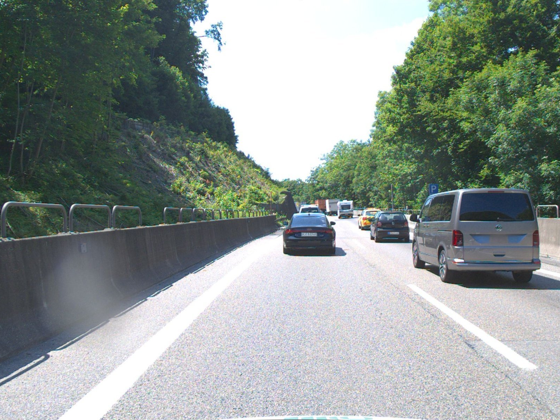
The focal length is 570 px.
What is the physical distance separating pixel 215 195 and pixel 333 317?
5091cm

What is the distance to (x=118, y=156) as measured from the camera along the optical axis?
50421mm

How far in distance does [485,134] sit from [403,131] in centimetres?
1751

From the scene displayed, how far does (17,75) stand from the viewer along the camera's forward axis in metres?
36.5

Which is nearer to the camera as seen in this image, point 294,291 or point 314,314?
point 314,314

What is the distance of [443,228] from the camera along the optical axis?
40.1 feet

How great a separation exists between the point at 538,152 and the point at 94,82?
34203 millimetres

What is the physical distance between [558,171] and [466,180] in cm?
1502

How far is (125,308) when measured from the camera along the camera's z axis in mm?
8821

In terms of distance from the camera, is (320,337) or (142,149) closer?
(320,337)

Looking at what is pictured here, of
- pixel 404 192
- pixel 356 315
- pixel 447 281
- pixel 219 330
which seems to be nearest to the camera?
pixel 219 330

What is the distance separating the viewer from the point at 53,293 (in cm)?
725

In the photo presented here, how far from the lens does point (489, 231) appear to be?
10.9m

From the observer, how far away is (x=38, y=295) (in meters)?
6.70

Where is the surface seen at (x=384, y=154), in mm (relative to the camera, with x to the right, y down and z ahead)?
(12365, -6230, 66411)

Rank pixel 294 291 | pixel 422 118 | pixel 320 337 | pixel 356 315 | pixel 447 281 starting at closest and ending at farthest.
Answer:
pixel 320 337 → pixel 356 315 → pixel 294 291 → pixel 447 281 → pixel 422 118

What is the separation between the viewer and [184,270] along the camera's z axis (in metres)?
14.1

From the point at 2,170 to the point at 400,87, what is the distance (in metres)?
32.3

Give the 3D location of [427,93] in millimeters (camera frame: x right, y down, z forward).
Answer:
(12007, -9067, 45674)

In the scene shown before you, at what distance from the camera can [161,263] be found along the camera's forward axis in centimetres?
1270

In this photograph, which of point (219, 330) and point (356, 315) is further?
point (356, 315)

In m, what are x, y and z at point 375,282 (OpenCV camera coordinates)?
(2.05, 1.49, 12.08)

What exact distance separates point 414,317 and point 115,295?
4.72 meters
